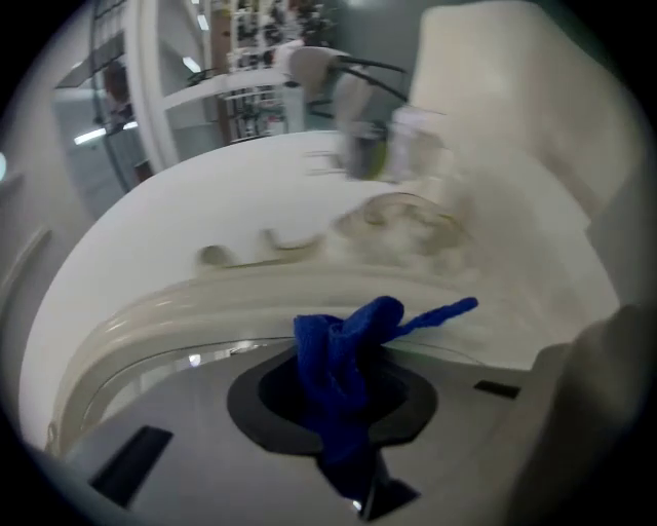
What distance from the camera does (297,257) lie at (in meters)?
0.134

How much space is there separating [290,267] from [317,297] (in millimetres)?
30

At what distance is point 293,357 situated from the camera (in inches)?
2.90

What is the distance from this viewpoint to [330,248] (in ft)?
0.462

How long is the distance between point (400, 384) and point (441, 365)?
2.4 cm

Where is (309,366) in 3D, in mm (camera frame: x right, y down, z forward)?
(-10, 55, 73)

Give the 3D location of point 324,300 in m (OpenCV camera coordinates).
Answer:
(-0.003, 0.029, 0.114)

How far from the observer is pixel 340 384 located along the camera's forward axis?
7.3cm

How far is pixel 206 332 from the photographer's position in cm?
8.7

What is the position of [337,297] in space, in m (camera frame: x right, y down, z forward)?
(0.006, 0.027, 0.116)

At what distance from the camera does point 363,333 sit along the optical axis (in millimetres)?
81

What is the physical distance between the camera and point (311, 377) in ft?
0.238

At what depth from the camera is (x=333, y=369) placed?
7.4 centimetres

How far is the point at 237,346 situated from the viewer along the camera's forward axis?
0.108 meters

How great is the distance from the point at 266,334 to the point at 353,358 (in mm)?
62

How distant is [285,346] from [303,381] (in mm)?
23

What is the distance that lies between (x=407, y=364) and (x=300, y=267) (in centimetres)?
9.1
